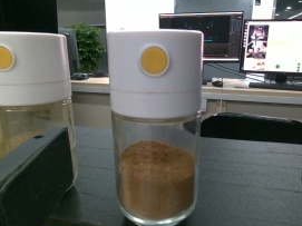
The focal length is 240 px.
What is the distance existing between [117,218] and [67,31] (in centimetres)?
215.9

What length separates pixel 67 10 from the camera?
5061 millimetres

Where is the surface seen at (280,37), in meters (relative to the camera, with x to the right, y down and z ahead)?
(0.842, -0.493, 1.534)

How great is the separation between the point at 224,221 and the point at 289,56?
5.497ft

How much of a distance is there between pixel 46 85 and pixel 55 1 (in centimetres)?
137.0

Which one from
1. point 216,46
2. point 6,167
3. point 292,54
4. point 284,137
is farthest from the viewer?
point 216,46

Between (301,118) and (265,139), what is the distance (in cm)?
73.6

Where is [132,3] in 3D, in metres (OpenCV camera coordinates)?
(-0.339, -1.990, 4.473)

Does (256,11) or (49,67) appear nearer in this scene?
(49,67)

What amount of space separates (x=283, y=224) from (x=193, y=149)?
88 mm

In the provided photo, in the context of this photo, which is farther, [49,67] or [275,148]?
[275,148]

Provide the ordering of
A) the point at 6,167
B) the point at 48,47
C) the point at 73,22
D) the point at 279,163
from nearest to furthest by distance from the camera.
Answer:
1. the point at 6,167
2. the point at 48,47
3. the point at 279,163
4. the point at 73,22

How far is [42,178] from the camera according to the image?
7.6 centimetres

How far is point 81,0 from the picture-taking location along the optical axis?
193.98 inches

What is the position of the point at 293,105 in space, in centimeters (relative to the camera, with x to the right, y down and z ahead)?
(83.5, -4.6, 136.7)

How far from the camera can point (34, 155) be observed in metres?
0.073

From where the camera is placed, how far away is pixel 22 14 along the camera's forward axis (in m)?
1.369

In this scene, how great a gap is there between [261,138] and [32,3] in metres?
1.336

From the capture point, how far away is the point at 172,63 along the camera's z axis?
127mm

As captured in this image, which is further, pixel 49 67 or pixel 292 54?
pixel 292 54

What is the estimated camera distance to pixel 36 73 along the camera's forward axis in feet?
0.544

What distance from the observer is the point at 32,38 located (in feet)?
0.528

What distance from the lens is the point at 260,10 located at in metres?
3.882
